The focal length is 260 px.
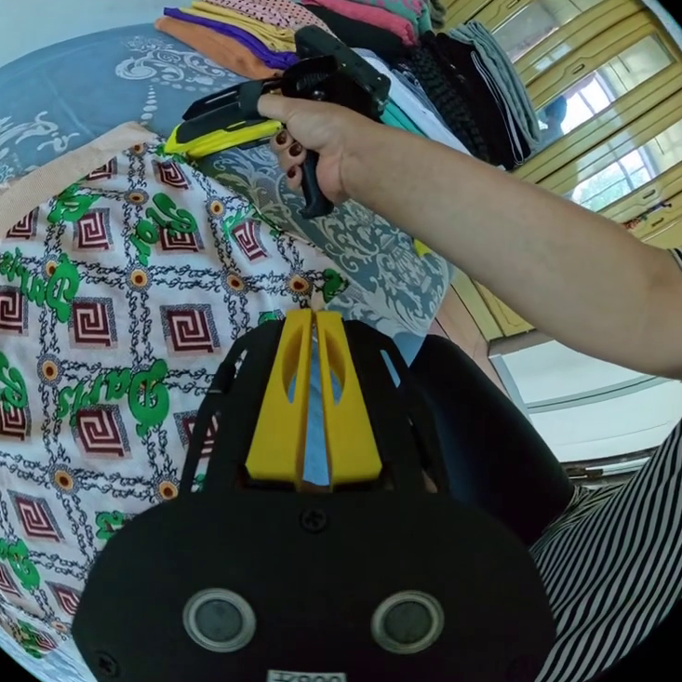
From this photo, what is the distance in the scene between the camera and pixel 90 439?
175 mm

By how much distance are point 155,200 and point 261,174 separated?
0.201 metres

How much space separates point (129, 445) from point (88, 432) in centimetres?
4.7

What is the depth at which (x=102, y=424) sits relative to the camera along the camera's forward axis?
0.186 metres

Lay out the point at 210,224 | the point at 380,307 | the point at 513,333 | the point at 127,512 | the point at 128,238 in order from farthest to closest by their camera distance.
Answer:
1. the point at 513,333
2. the point at 380,307
3. the point at 210,224
4. the point at 128,238
5. the point at 127,512

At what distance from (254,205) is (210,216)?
0.091m

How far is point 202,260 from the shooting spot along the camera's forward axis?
280 millimetres

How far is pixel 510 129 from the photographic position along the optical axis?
652 mm

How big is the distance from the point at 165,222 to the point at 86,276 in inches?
4.72

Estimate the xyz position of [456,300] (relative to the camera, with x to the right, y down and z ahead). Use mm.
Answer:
(1042, -343, 2219)

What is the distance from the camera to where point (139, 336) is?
229 millimetres

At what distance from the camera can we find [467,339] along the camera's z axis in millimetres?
2203

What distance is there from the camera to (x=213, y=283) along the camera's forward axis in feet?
0.930

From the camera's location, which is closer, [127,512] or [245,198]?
[127,512]

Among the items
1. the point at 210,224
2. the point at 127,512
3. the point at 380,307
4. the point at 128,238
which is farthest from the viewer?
the point at 380,307

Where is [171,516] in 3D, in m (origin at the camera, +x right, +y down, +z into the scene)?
(-0.037, 0.041, 0.044)

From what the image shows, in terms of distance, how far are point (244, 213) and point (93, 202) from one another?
0.215 meters

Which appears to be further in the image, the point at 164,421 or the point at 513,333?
the point at 513,333

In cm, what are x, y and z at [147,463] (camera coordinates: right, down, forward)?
(-19.5, 13.2, 20.6)

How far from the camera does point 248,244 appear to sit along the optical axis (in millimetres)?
316

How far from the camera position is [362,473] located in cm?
6.5

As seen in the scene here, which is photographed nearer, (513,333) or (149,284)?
(149,284)

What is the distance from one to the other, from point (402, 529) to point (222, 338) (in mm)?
279
